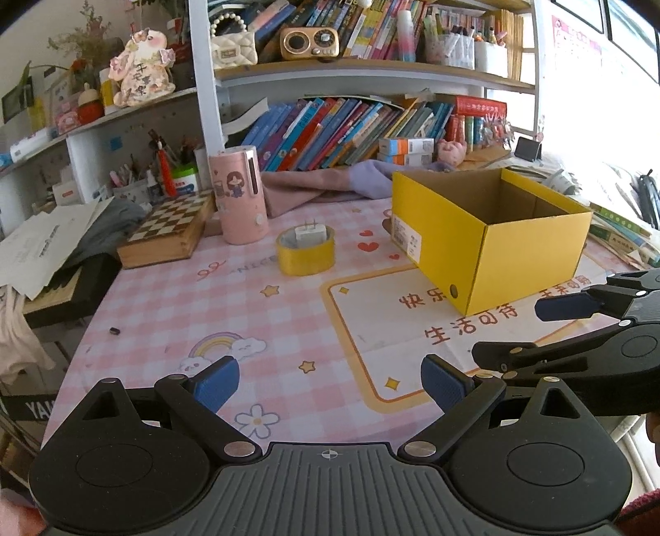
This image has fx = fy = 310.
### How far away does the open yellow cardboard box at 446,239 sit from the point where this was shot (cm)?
~34.8cm

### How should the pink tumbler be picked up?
Grip its sides and keep it upright.

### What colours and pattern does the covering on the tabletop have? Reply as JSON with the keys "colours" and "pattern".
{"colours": ["pink", "white"], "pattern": "checked"}

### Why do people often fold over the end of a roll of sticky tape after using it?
Folding the end over makes it easy to find and lift the next time.

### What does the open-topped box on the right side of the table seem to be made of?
It seems to be made of cardboard.

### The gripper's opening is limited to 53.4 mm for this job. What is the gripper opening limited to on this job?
The gripper opening is limited to 53.4 mm.

